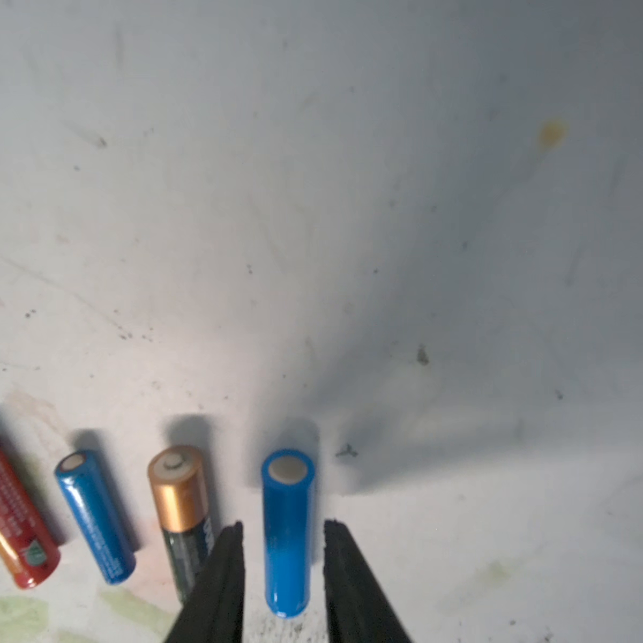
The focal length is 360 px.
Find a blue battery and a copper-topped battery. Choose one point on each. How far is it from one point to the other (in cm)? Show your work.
Blue battery: pixel (288, 534), depth ≈ 9.6 cm
Copper-topped battery: pixel (180, 501), depth ≈ 9.4 cm
Offset in the image plane ≈ 2.9 cm
Depth offset = 9.6 - 9.4 = 0.2 cm
Straight-line distance = sqrt(offset in the image plane^2 + depth offset^2) = sqrt(2.9^2 + 0.2^2) = 2.9 cm
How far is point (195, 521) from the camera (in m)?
0.098
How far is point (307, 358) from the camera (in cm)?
8.8
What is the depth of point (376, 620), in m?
0.062
